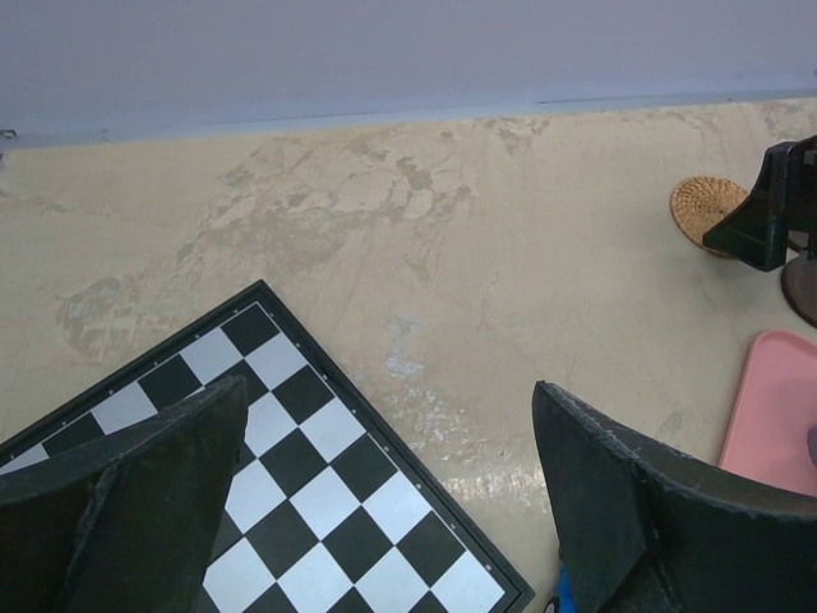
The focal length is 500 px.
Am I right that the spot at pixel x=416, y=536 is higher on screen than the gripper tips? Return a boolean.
false
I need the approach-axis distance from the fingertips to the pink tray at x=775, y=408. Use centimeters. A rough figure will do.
14
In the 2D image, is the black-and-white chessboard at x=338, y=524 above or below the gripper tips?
below
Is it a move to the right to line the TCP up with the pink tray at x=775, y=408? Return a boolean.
true
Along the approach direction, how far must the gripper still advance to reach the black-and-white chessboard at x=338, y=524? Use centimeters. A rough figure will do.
4
